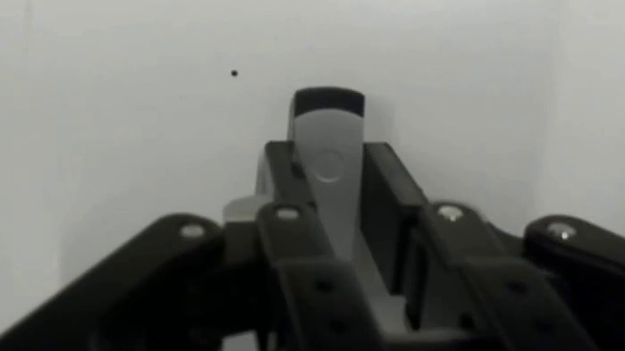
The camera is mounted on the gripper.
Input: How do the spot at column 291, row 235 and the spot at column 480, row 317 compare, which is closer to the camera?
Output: spot at column 480, row 317
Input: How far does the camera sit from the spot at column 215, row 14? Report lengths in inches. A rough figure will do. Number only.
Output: 6
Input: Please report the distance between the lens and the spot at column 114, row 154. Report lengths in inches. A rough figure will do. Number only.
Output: 7
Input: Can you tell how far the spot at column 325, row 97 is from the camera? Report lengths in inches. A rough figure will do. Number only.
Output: 6
